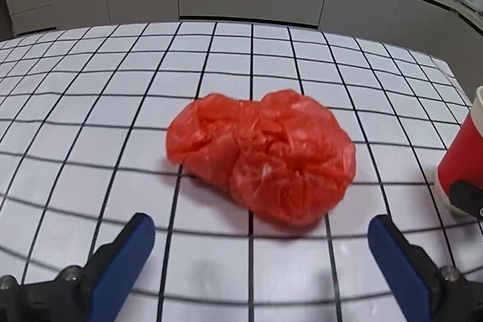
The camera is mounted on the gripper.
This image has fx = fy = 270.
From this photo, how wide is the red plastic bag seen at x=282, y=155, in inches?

2.7 in.

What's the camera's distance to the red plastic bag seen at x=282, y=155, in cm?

13.3 cm.

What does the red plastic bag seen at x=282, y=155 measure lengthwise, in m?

0.099 m.

